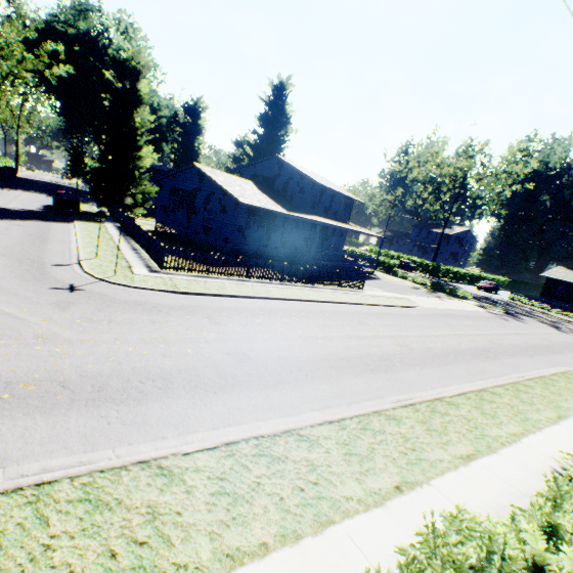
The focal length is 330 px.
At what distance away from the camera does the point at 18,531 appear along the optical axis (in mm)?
3589

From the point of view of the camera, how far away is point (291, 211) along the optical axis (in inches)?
1207

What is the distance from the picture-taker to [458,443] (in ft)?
24.8

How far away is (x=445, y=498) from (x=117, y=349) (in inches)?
301

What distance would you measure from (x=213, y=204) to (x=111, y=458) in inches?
946

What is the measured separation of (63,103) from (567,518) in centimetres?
7347

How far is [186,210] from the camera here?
28.8m

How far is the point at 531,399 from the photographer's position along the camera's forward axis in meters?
11.3

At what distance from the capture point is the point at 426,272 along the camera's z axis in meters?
56.7

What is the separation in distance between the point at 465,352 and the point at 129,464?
49.1 ft

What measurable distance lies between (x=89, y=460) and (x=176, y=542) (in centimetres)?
192

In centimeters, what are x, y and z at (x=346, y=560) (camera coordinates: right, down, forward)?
(76, 351, 424)

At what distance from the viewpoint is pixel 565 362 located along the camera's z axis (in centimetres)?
1807

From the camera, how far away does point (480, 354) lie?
15.7 m

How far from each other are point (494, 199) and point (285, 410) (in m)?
55.9

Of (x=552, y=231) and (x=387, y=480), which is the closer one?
(x=387, y=480)

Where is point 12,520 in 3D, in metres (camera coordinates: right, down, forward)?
(-3.13, 2.67, 3.68)

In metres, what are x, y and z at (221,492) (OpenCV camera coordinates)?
(-0.95, 2.98, 4.73)

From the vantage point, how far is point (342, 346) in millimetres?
12229

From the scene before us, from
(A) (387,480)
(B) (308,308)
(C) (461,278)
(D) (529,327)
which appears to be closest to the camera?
(A) (387,480)

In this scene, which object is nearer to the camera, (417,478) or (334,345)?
(417,478)

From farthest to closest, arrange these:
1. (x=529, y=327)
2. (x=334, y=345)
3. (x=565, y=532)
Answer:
(x=529, y=327) > (x=334, y=345) > (x=565, y=532)

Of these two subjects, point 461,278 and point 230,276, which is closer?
point 230,276
